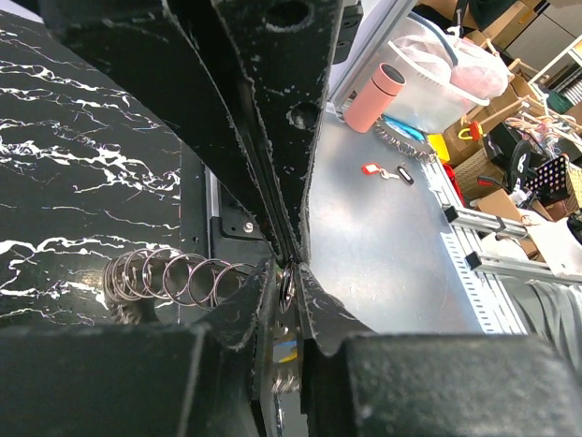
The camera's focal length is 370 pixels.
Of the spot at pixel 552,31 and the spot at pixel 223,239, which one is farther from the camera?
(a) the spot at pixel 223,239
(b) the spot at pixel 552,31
b
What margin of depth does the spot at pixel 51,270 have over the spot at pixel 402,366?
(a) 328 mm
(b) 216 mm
a
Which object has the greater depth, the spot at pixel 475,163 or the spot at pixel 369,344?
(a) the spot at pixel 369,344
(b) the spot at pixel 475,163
b
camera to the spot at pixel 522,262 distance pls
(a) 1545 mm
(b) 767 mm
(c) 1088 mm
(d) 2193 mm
b
